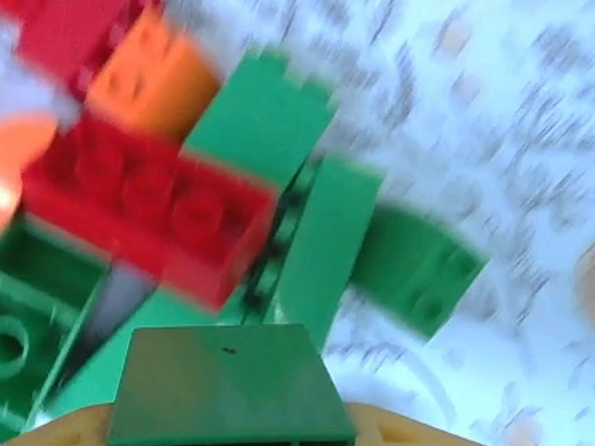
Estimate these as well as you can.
Depth estimate for the green brick near column 231, row 395, please. Give it in cm.
About 8.2cm from the camera.
Tell me how far into the scene the surface at column 265, row 8 sits, measured from the camera. Give it in cm.
The depth is 21.3cm.
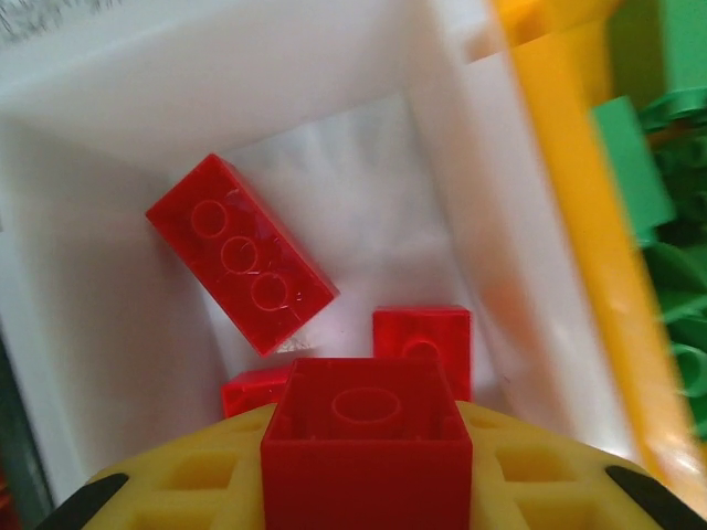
Depth estimate for the long red brick near column 243, row 252, please. Give it in cm.
About 14.5cm from the camera.
Tell me how far into the scene the small red brick near column 422, row 337 sits, measured from the camera. Give it in cm.
The depth is 13.8cm.
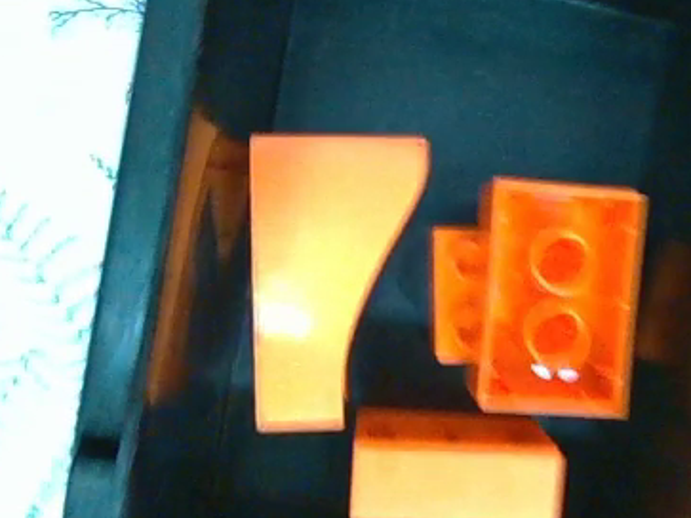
Depth estimate for the surface at column 598, row 362, please. Give it in cm.
About 15.5cm from the camera.
Tell me how far into the scene the black bin near column 158, row 242 sits, measured from the camera. Give it in cm.
The depth is 12.4cm.
